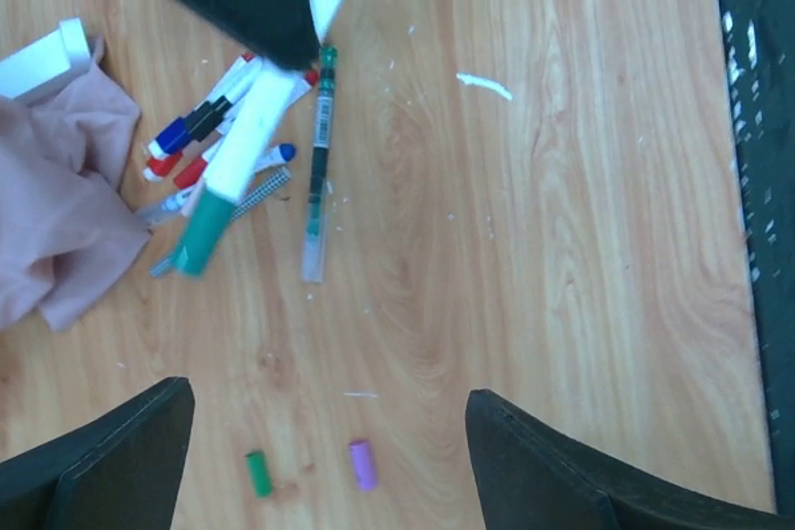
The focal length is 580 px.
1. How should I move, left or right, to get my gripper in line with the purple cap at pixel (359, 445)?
I'm going with right.
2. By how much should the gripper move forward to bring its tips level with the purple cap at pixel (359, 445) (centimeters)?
Around 9.3 centimeters to go.
